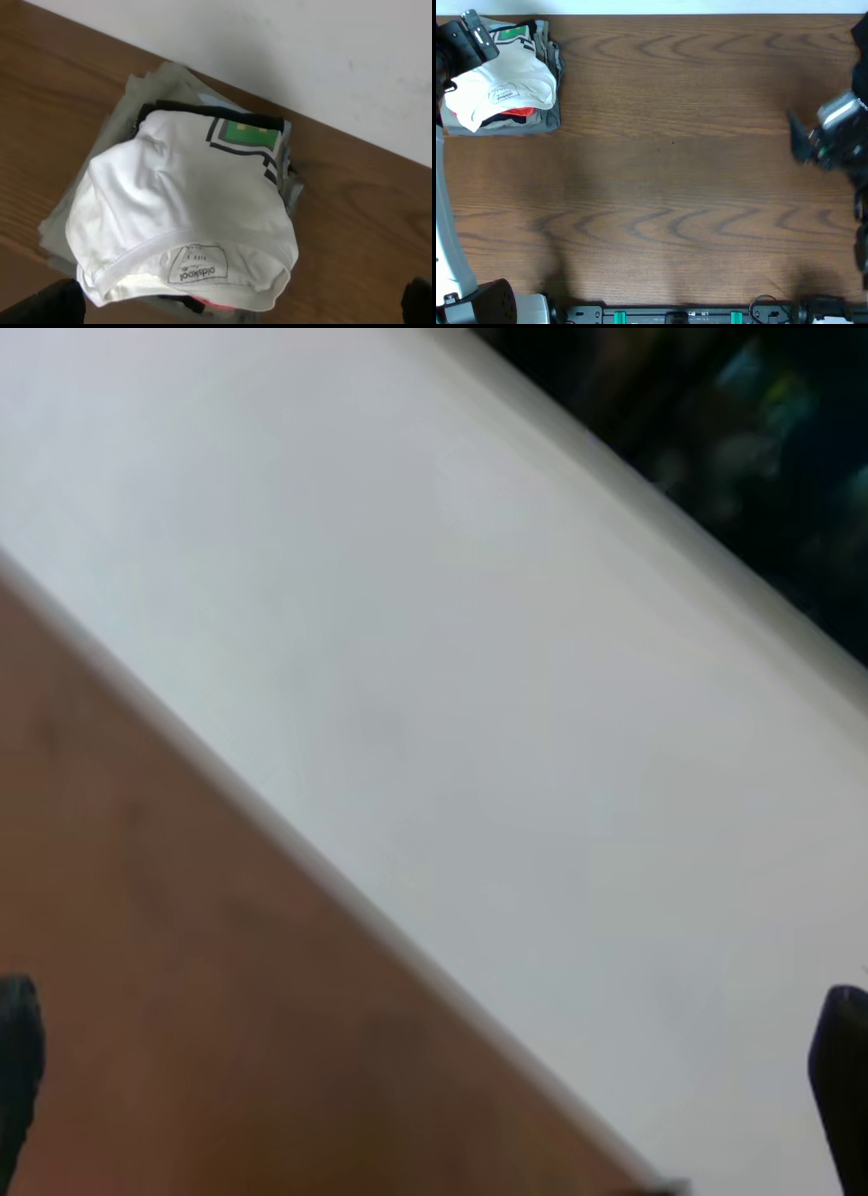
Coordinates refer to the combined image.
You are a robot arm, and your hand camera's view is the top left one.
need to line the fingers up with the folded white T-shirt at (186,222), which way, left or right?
left
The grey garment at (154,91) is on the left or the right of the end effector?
left
